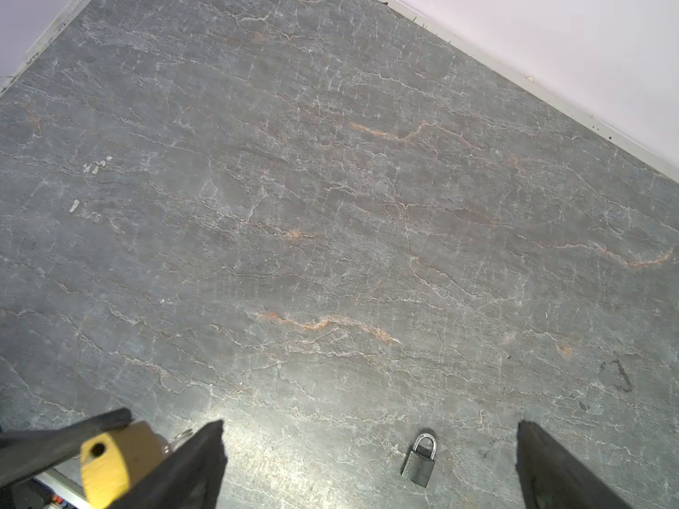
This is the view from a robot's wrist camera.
Does the padlock sit on the left-hand side of the gripper in this picture? -> Nope
Along the gripper frame's vertical axis, how far is the padlock from where the gripper points? -> Around 265 mm down, I think.
How far forward must the end effector still travel before its fingertips come level with the padlock? -> About 156 mm along the axis.
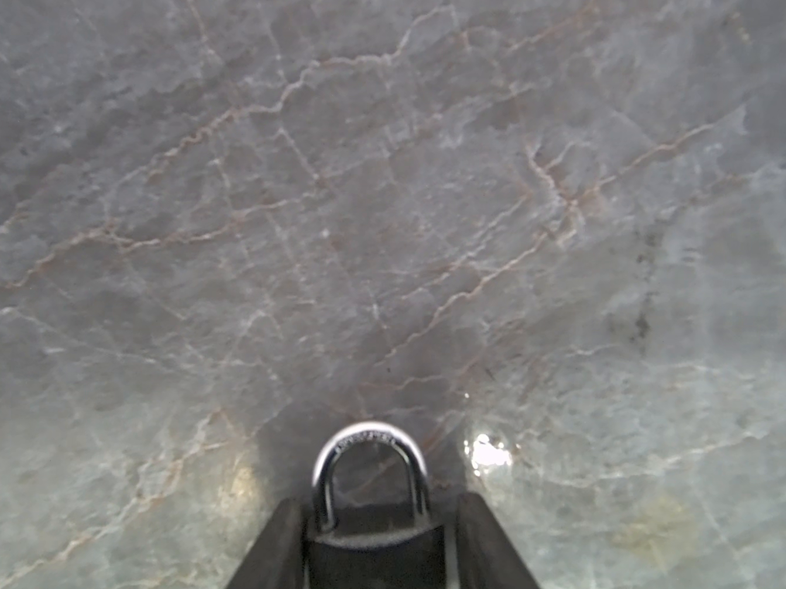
Along the gripper frame's vertical axis, how far is the silver steel shackle from where the gripper points? -> Around 17 mm up, I think.
How far forward must the end effector still travel before its fingertips come level with the silver steel shackle? -> About 10 mm along the axis.
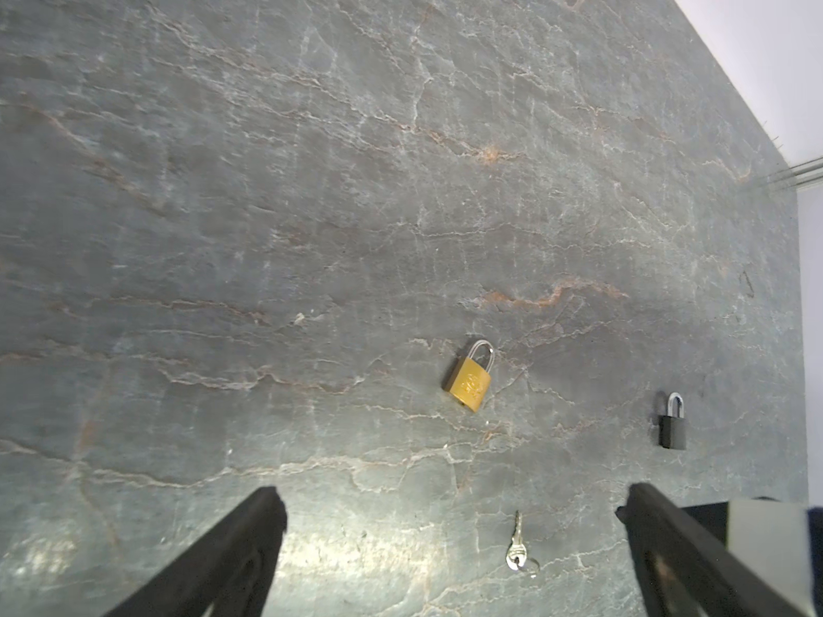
How far forward must the end effector still travel before its fingertips come level with the small black padlock at column 671, row 422? -> About 189 mm along the axis.
